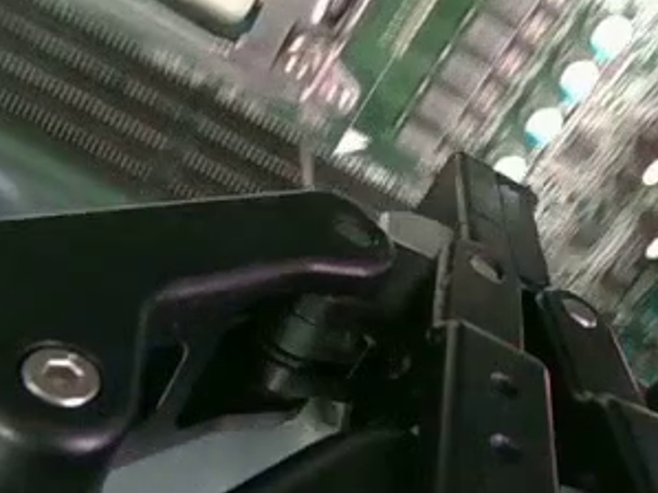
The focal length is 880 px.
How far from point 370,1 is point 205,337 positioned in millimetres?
126

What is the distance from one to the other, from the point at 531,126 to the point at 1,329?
15.6 cm

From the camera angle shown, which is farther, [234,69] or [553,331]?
[234,69]

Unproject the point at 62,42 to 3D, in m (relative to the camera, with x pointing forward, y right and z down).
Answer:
(0.220, -0.064, -0.050)

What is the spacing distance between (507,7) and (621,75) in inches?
1.38

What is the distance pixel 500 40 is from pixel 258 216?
0.112 m

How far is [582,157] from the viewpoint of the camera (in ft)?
0.715

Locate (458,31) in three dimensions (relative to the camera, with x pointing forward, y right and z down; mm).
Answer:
(203, 31, -50)

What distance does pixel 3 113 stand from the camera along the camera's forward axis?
23.3cm

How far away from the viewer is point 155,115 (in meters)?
0.228

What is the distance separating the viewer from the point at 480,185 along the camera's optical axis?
0.491 feet

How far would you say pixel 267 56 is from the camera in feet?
0.688

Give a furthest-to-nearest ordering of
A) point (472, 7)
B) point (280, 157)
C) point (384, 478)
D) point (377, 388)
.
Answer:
point (280, 157) > point (472, 7) > point (377, 388) > point (384, 478)

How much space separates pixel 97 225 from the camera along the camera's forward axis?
0.094 m

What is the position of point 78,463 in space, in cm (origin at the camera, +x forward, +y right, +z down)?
(7.2, -2.0, 1.7)

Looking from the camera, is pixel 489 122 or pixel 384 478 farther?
pixel 489 122

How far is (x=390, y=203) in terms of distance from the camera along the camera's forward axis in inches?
9.21

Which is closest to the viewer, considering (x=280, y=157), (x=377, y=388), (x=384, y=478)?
(x=384, y=478)

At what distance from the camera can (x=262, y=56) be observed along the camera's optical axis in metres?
0.210

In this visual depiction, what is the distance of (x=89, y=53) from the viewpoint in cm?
22.1

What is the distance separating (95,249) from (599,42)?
0.478 feet

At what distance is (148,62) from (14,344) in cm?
15.5

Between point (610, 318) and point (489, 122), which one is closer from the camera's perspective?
point (489, 122)
